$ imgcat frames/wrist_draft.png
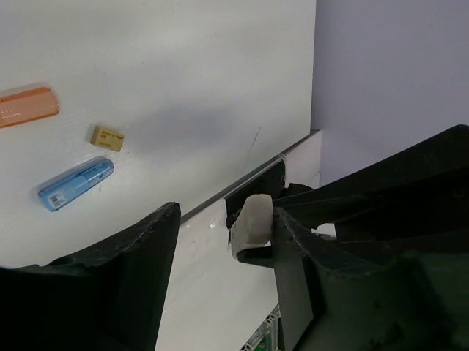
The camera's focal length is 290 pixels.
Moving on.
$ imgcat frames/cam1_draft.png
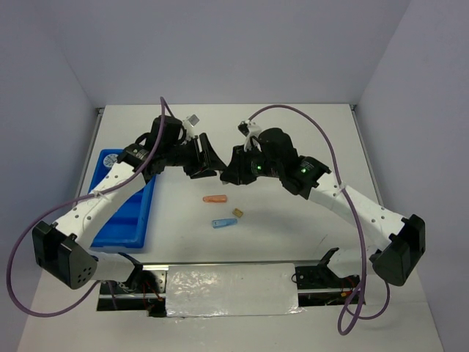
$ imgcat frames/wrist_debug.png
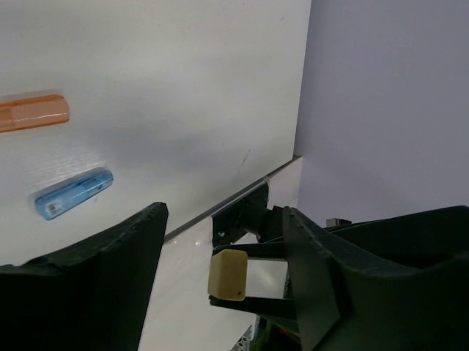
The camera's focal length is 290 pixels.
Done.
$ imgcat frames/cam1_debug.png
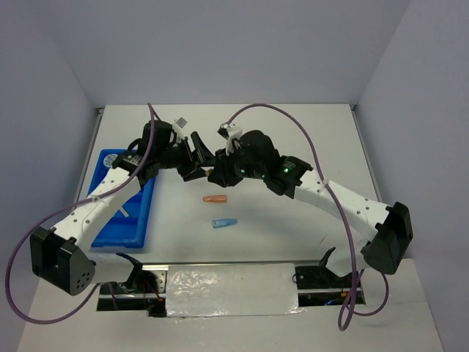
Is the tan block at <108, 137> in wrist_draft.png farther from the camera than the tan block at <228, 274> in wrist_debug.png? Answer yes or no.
Yes
